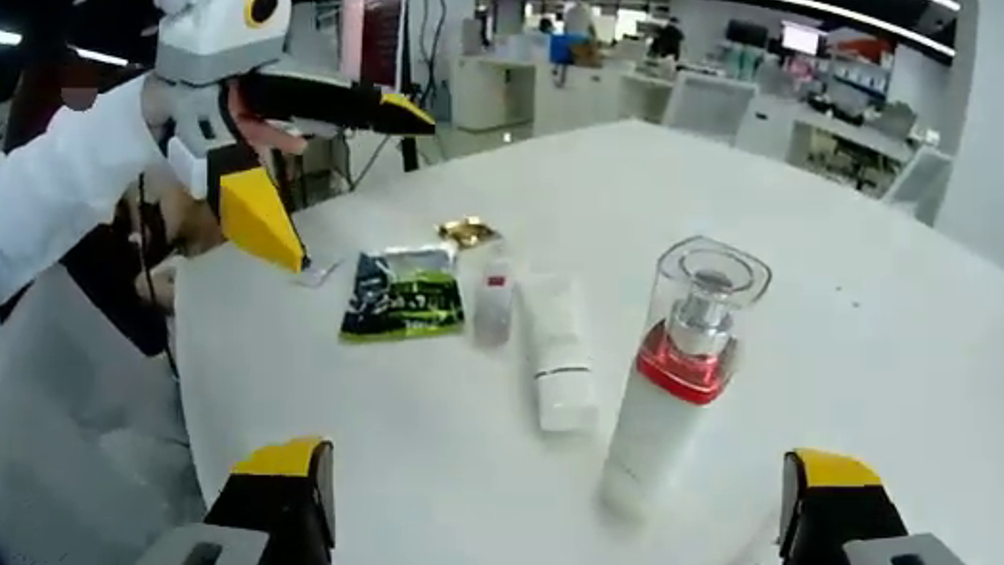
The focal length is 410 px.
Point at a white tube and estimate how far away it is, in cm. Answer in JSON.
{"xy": [550, 295], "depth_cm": 37.0}
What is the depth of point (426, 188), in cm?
62.6
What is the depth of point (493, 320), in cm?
33.5
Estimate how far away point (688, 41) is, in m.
4.455
